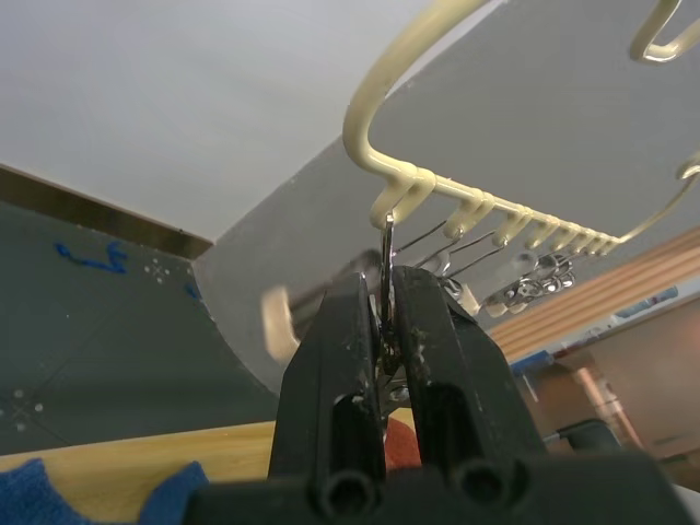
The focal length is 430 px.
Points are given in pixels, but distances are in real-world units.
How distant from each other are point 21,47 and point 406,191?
926 mm

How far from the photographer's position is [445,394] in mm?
62

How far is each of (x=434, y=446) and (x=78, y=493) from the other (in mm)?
253

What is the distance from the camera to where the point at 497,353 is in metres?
0.07

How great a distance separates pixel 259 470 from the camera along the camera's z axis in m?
0.32

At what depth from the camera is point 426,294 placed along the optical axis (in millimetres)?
82

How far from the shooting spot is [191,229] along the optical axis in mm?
1225

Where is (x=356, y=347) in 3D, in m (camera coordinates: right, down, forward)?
(0.001, 0.014, 0.071)

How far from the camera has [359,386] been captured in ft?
0.21

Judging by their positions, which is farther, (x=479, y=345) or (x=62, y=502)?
(x=62, y=502)

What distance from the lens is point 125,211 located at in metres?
1.05

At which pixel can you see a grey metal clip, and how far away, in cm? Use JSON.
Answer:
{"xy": [387, 247], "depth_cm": 10.2}

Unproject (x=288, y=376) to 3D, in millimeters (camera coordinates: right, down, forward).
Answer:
(-10, 19, 70)

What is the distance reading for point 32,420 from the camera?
0.74 meters

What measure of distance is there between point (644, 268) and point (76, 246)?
3.581 ft

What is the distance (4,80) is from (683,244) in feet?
3.49

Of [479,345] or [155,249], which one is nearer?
[479,345]

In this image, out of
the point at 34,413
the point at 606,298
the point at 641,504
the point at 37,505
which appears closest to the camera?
the point at 641,504
